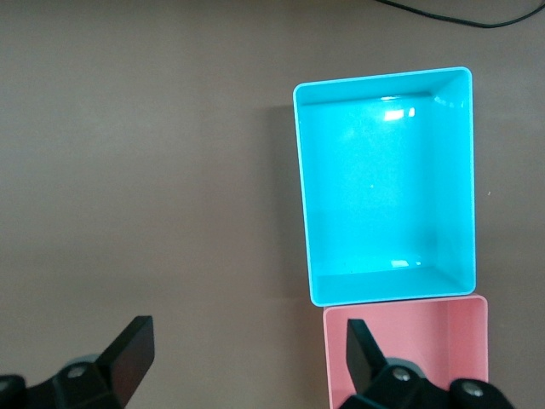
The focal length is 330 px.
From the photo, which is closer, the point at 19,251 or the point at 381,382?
the point at 381,382

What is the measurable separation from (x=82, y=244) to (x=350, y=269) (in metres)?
0.480

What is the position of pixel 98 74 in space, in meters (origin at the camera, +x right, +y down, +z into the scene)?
(-0.294, -0.219, 0.545)

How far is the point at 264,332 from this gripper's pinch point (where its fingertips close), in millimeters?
468

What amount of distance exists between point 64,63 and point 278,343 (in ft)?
1.999

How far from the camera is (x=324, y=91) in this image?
476 millimetres

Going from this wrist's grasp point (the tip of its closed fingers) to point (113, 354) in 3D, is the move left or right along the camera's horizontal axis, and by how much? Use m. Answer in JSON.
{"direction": "left", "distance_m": 0.047}

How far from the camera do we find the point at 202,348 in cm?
60.8

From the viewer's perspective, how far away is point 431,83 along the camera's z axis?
0.480 meters

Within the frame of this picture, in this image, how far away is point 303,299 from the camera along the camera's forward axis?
587mm

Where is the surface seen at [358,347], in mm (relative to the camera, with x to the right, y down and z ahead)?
(32, 54, 125)

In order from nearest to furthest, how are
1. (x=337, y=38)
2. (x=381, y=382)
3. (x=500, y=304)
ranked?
(x=381, y=382) < (x=337, y=38) < (x=500, y=304)

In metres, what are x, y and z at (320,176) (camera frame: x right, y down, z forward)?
(0.077, -0.049, 0.554)

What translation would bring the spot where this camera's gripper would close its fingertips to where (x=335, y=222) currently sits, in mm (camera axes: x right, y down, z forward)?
(114, -31, 401)

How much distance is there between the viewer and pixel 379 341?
0.589 metres

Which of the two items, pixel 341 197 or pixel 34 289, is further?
pixel 34 289

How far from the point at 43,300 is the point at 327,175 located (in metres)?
0.568

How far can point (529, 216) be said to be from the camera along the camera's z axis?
550mm

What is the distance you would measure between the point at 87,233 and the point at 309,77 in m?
0.471

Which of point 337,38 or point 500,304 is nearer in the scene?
point 337,38

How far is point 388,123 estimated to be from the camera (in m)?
0.538

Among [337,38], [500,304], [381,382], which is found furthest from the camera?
[500,304]

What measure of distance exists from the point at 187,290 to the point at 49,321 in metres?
0.272

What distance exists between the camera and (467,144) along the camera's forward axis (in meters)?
0.448

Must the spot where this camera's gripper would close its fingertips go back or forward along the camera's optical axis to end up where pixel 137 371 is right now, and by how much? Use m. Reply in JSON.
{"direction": "back", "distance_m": 0.031}

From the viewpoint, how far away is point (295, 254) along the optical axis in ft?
1.889

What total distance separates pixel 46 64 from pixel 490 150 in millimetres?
752
